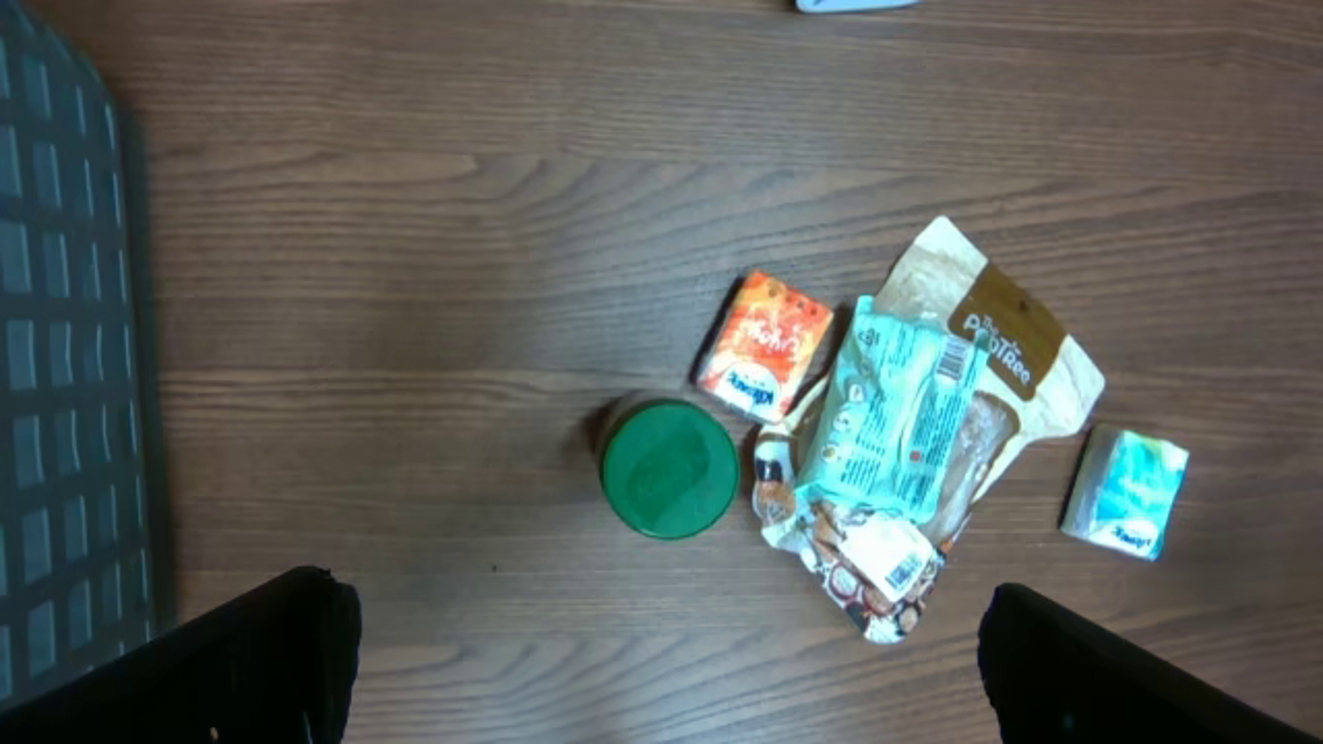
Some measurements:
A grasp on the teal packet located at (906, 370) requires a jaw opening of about 7.2cm.
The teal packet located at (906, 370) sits 37.3cm from the camera.
